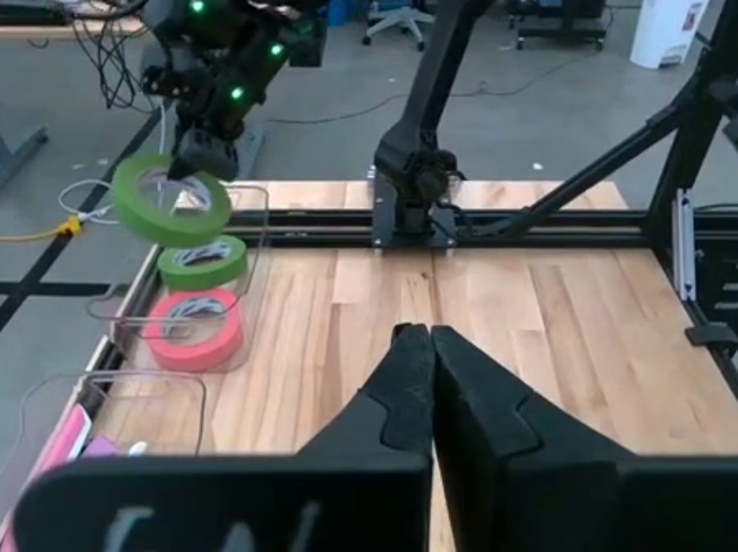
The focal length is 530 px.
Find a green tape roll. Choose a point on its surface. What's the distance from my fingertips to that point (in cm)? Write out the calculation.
Where the fingertips would meet: at (433, 354), depth ≈ 11.0 cm
Green tape roll: at (199, 270), depth ≈ 71.3 cm
Ahead = object depth - fingertip depth = 71.3 - 11.0 = 60.3 cm
Right of the fingertips ≈ -25.7 cm
Down from the fingertips ≈ -0.7 cm
Total distance = sqrt(ahead^2 + right^2 + down^2) = sqrt(60.3^2 + (-25.7)^2 + (-0.7)^2) = 65.6 cm
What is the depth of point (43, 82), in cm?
339.5
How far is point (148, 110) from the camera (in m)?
3.118
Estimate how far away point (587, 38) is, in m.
3.874
